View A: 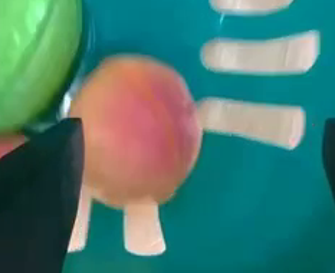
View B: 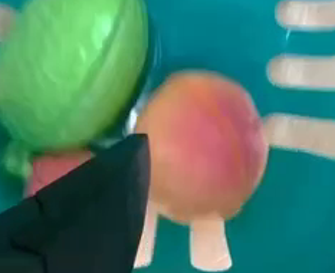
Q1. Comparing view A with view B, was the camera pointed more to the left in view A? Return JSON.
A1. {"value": "no"}

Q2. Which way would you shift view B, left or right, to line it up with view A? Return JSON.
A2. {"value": "left"}

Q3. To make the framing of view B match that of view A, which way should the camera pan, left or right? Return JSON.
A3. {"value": "right"}

